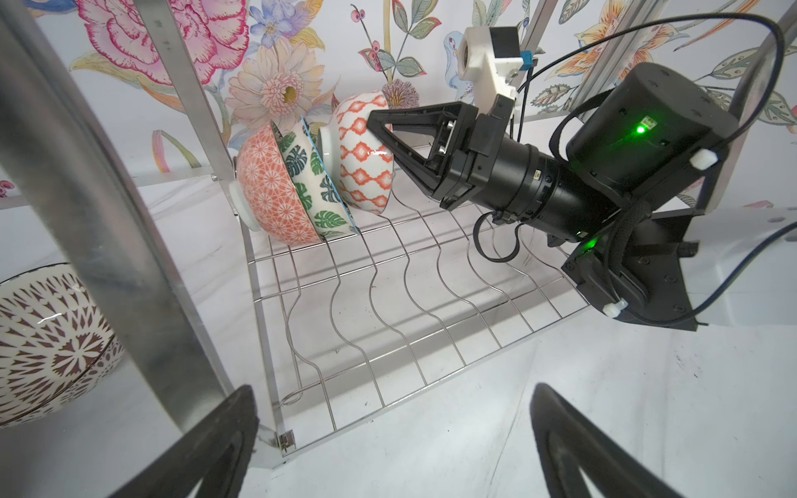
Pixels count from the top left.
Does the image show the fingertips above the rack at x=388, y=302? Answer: No.
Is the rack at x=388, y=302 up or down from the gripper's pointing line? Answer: It's down.
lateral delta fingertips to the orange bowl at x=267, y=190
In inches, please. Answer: 3.9 inches to the left, roughly.
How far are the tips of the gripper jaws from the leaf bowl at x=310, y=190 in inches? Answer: approx 7.2 inches
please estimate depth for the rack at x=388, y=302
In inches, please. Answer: 12.2 inches.
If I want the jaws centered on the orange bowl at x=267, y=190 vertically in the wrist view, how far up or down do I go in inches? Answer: 0.8 inches up relative to the gripper axis.
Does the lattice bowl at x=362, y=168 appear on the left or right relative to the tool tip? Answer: Should be left.
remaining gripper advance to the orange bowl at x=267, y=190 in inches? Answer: Something like 6.2 inches.
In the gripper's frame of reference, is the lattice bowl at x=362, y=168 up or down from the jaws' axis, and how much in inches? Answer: Shift 1.2 inches up to line up.
